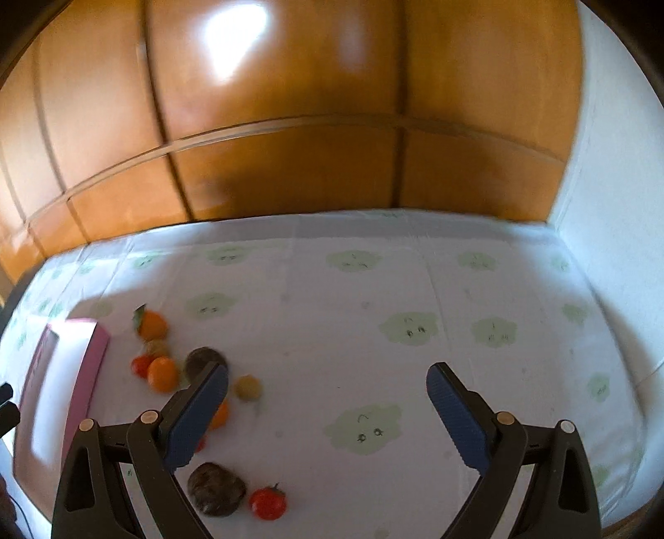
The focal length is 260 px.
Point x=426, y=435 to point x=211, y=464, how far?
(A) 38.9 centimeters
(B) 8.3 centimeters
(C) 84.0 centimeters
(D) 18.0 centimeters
(D) 18.0 centimeters
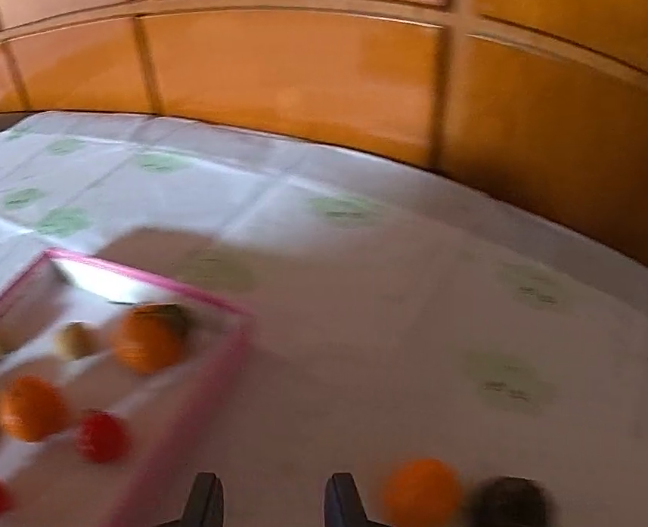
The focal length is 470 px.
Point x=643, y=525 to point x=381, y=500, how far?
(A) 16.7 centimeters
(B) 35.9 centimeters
(A) 16.7 centimeters
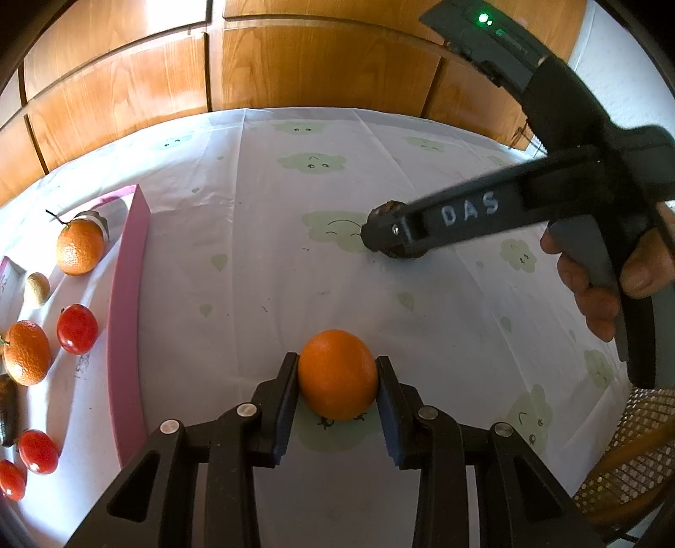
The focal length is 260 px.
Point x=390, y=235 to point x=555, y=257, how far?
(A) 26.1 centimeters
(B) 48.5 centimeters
(A) 26.1 centimeters
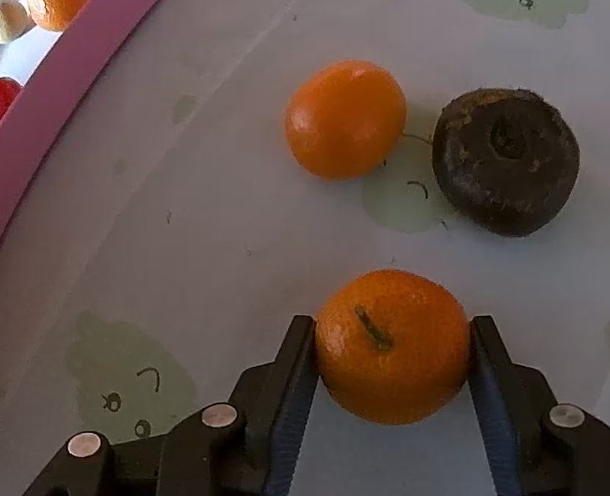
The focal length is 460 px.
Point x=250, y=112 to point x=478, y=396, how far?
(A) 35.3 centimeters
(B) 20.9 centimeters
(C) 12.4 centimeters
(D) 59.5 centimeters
(C) 12.4 centimeters
